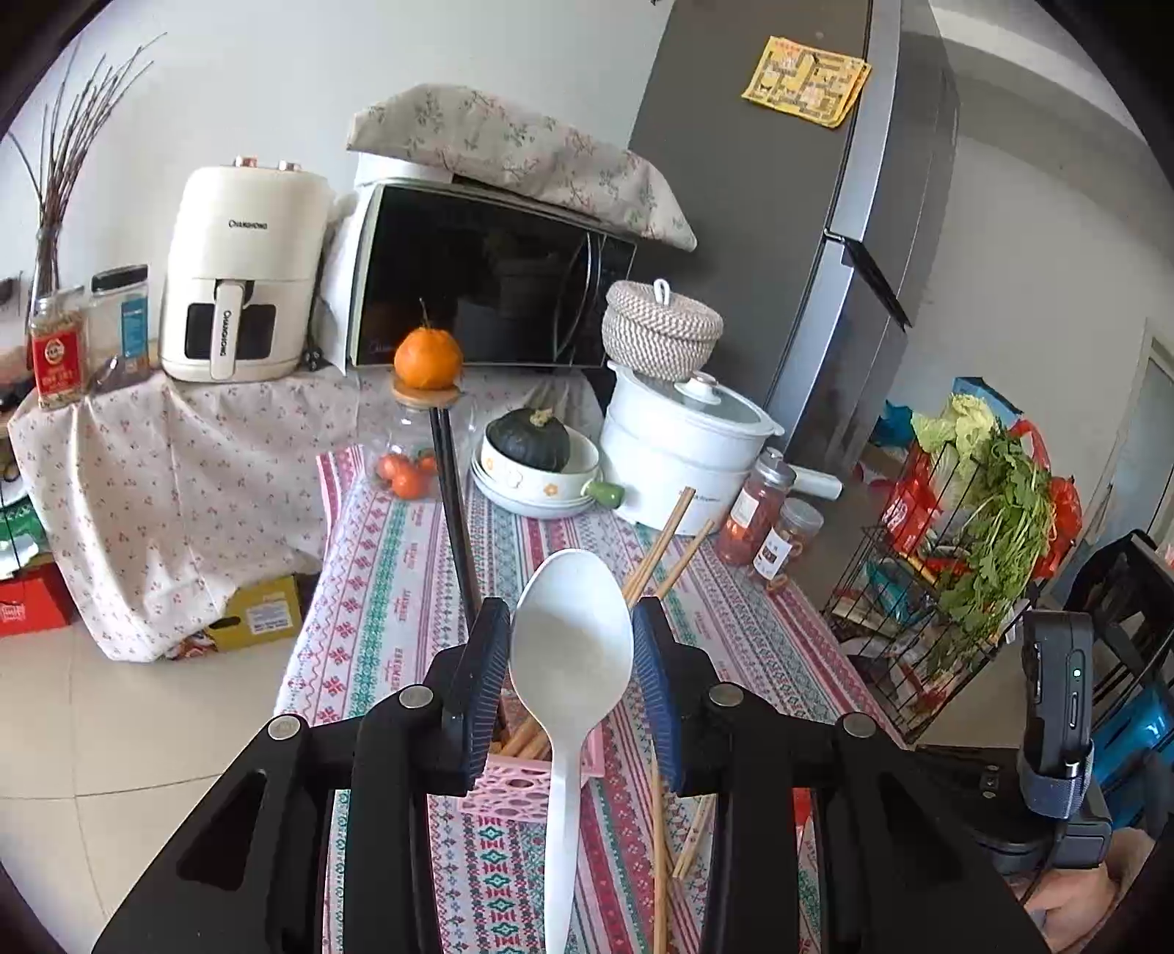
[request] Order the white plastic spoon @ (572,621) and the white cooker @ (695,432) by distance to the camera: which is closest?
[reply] The white plastic spoon is nearer.
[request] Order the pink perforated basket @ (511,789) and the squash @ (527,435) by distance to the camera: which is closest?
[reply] The pink perforated basket is nearer.
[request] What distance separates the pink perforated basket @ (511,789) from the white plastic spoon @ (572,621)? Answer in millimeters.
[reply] 171 millimeters or so.
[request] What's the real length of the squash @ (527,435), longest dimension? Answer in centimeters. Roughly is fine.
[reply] My estimate is 10 centimeters.
